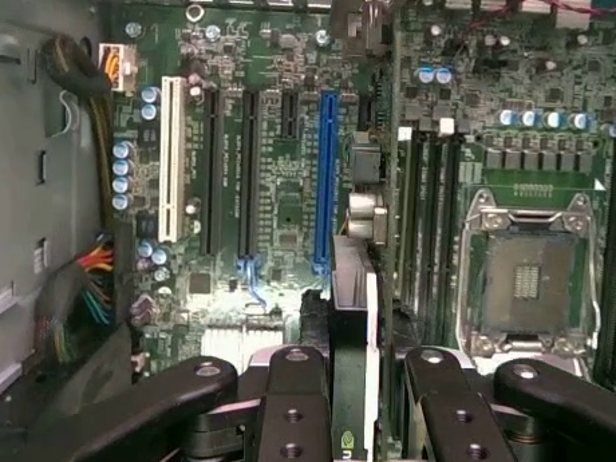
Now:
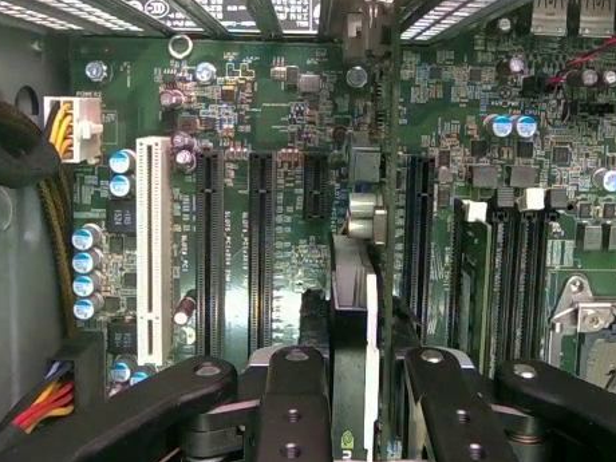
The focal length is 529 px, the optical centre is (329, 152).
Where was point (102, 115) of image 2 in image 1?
[137, 61]
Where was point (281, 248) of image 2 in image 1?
[265, 162]
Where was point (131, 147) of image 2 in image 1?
[157, 85]
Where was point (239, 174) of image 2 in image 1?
[235, 107]
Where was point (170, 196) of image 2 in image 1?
[185, 121]
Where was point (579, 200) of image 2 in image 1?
[485, 132]
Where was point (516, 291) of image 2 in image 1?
[436, 199]
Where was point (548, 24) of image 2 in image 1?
[458, 1]
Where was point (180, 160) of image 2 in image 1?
[193, 93]
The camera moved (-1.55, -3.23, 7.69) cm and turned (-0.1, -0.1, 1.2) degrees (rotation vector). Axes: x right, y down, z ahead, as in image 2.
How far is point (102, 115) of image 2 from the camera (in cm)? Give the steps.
Match in image 1: (137, 61)
Lens distortion: small
Without the rotation = (137, 61) rotated by (0.1, 0.1, -1.2) degrees = (136, 64)
Parallax in y = 64 − 115 = -51 px
Pixels from centre = 64 − 152 = -88 px
Depth = (focal length × move down − pixels from centre × move ahead) ÷ parallax = (529 × (-3.23) − (-88) × 7.69) ÷ (-51) = (-1708.67 − (-676.72)) ÷ (-51) = -1031.95 ÷ (-51) = 20.2 cm
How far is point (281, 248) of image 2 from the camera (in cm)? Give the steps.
Match in image 1: (265, 162)
Lens distortion: small
Without the rotation = (265, 162) rotated by (0.1, 0.1, -1.2) degrees = (266, 162)
Parallax in y = 162 − 248 = -86 px
Pixels from centre = 162 − 152 = 10 px
Depth = (focal length × move down − pixels from centre × move ahead) ÷ parallax = (529 × (-3.23) − 10 × 7.69) ÷ (-86) = (-1708.67 − 76.9) ÷ (-86) = -1785.57 ÷ (-86) = 20.8 cm
